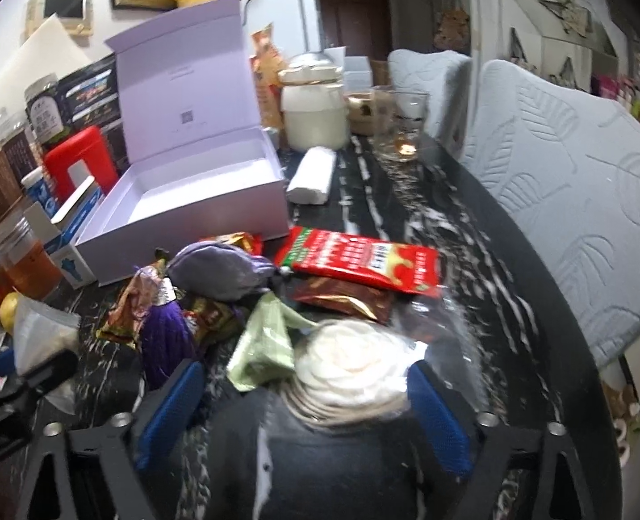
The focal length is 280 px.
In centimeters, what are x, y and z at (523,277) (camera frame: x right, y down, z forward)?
(19.2, 1.1, 20.8)

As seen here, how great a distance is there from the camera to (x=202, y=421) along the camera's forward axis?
136 millimetres

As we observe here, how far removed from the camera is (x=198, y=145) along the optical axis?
0.373 meters

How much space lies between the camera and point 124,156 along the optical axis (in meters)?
0.361

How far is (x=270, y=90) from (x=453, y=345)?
415 millimetres

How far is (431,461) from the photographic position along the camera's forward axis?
0.113 m

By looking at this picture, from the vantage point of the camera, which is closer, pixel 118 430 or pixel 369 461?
pixel 118 430

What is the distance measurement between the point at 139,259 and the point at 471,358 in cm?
29.7

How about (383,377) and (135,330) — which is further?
(135,330)

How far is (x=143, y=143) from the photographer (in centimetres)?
34.5

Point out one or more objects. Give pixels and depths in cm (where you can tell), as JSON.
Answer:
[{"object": "white refrigerator", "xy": [305, 18]}, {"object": "white lidded jar", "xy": [314, 111], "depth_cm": 35.5}, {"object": "screen", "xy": [60, 10]}, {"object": "drinking glass", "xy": [402, 121]}, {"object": "dark wooden door", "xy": [355, 18]}]

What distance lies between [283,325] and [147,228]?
6.50 inches

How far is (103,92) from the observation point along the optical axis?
28.7 cm

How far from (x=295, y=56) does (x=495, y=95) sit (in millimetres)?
321

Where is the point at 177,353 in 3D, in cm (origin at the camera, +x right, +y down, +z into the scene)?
(-8.1, 5.2, 13.4)

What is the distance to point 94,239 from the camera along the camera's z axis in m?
0.199

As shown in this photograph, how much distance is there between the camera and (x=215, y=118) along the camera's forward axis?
0.364 m

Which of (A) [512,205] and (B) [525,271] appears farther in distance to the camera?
(A) [512,205]
